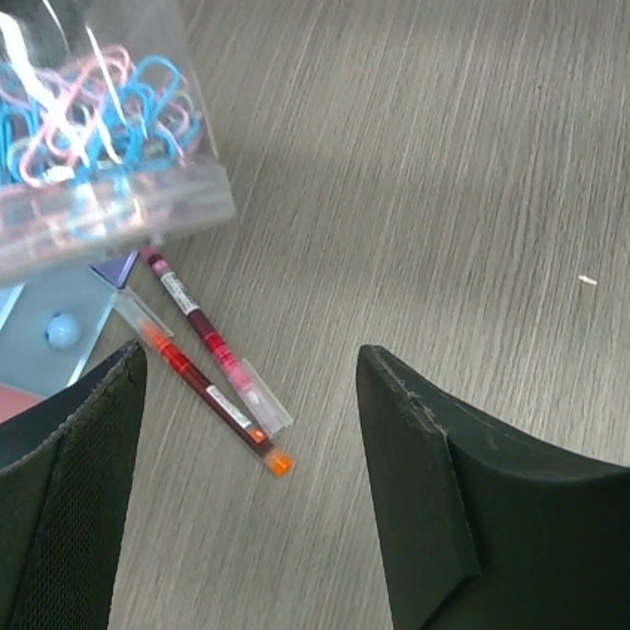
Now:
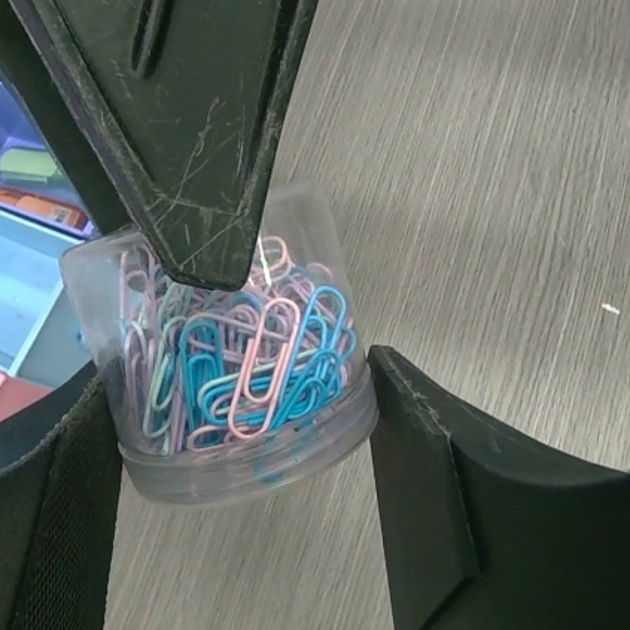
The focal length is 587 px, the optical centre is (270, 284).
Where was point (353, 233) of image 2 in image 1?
[325, 220]
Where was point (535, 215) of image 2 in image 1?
[506, 191]
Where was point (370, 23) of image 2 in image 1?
[333, 15]
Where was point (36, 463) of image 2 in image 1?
on the gripper
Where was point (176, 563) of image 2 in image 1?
[154, 567]
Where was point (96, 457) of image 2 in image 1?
on the gripper
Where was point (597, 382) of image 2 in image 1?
[578, 354]
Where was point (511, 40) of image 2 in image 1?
[474, 24]
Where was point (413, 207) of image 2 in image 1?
[383, 191]
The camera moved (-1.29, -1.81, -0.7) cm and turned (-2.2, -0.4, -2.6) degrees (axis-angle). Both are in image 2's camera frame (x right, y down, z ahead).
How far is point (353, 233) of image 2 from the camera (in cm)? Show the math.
Same point in image 1: (325, 220)
Lens distortion: small
Corrected for the turn = (325, 220) rotated by (2.2, 0.4, 2.6) degrees = (333, 200)
Shift in y = 200 - 233 = -33 px
Pixels from centre = 200 - 284 = -84 px
Depth = (focal length * move down - pixels from centre * move ahead) / shift = (587 * (-1.81) - (-84) * (-0.7)) / (-33) = (-1062.47 - 58.8) / (-33) = -1121.27 / (-33) = 34.0 cm
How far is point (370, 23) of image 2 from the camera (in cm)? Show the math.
Same point in image 1: (333, 15)
Lens distortion: small
Corrected for the turn = (333, 15) rotated by (2.2, 0.4, 2.6) degrees = (351, -10)
Shift in y = -10 - 23 = -33 px
Pixels from centre = -10 - 284 = -294 px
Depth = (focal length * move down - pixels from centre * move ahead) / shift = (587 * (-1.81) - (-294) * (-0.7)) / (-33) = (-1062.47 - 205.8) / (-33) = -1268.27 / (-33) = 38.4 cm
